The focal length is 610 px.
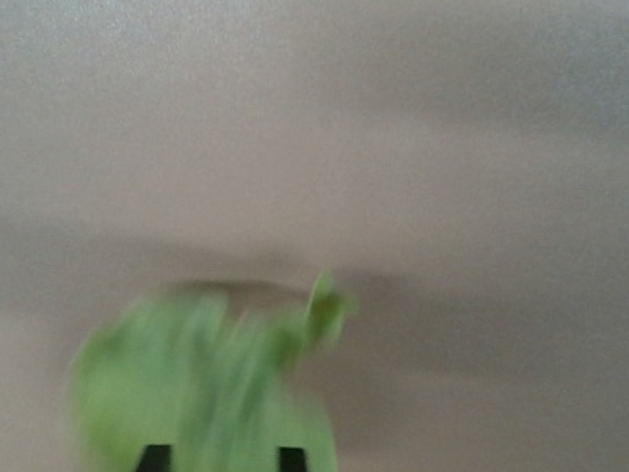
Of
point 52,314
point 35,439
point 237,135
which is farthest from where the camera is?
point 35,439

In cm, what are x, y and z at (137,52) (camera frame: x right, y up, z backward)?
(-6.5, 6.7, -22.1)

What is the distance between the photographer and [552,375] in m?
0.257

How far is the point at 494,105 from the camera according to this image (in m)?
0.223

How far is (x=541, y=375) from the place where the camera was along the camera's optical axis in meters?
0.257

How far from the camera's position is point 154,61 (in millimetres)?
222

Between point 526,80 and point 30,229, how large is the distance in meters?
0.199

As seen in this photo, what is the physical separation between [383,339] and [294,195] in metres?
0.072

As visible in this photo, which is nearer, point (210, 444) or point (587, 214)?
point (210, 444)

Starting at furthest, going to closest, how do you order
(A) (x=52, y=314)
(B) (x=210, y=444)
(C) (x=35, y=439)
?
(C) (x=35, y=439) > (A) (x=52, y=314) > (B) (x=210, y=444)

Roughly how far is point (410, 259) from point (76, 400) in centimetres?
13.8

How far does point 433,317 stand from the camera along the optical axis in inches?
9.86

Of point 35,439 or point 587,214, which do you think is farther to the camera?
point 35,439

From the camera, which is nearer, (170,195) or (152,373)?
(152,373)

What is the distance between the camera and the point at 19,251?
0.248 metres

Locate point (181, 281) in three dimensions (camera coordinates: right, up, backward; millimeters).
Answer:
(-56, -19, -250)

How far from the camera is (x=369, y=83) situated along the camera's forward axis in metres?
0.222

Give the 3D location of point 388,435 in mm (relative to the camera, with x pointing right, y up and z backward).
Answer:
(33, -89, -270)

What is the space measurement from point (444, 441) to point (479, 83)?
152 millimetres

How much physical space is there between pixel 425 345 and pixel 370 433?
5.0cm

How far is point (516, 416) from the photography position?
0.867 feet

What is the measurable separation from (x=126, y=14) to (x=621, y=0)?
6.59 inches

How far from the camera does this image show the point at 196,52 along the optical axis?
0.220 m
